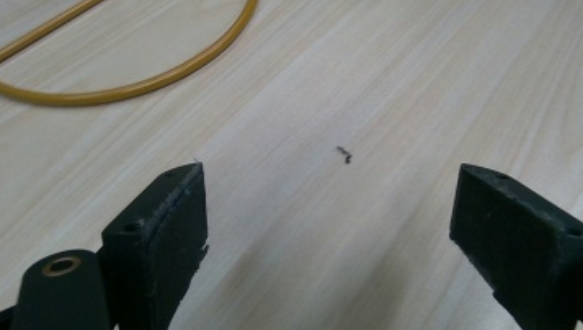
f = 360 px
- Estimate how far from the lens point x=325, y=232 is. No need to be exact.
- around 5 in
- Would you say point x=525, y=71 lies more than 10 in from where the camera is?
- no
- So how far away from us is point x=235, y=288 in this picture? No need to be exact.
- around 5 in
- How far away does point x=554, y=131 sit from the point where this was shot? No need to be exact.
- around 6 in
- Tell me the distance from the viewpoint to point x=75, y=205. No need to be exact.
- around 5 in
